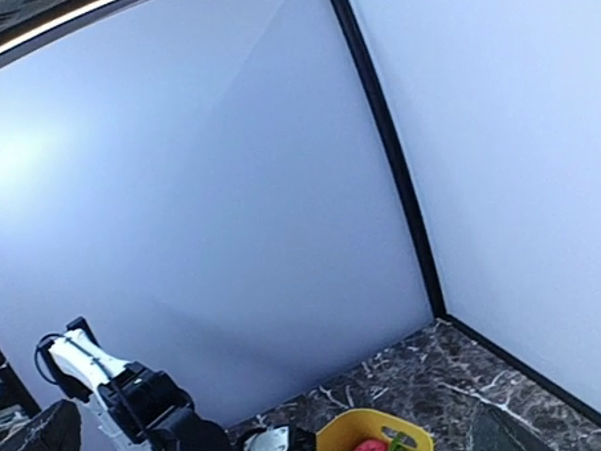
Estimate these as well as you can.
Estimate how far from the lens point 400,238 is. (in centimeters) Format: JSON
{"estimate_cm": 108.8}
how far away is point 442,310 from the camera in this shot
(in centimeters) Format: JSON
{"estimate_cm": 114.9}
Tell me the distance from the viewpoint to point 534,109. (in centimeters) Format: JSON
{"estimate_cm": 58.6}
Give me the range from the camera to point 526,344. (in centimeters) Format: JSON
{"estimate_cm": 83.6}
does point 273,13 sit further than 200 cm away from the lens
Format: JSON
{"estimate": false}
What's the distance from my viewpoint to point 241,373? (in centimeters) Format: JSON
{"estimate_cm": 101.8}
I'd like the distance from the camera to point 268,372. (in centimeters) Format: JSON
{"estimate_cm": 104.0}
